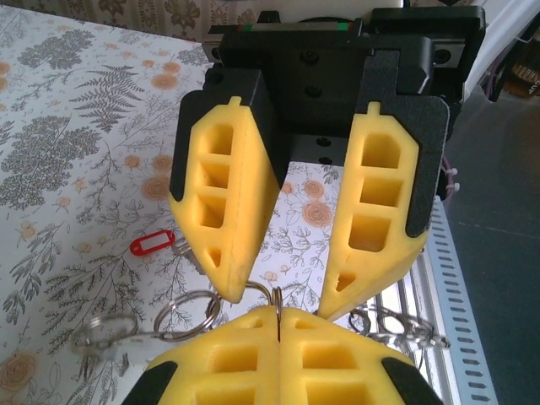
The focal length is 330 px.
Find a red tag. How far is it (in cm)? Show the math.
Pixel: (162, 240)
Opposite edges: (131, 250), (174, 235)
Apparent span = √((174 - 131)² + (250 - 235)²) = 46 px
Physical span ≈ 4.8 cm
Distance = focal length × physical span / apparent span = 330 × 4.8 / 46 = 34.4 cm
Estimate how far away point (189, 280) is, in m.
0.347
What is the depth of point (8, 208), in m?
0.362
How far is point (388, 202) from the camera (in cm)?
9.8
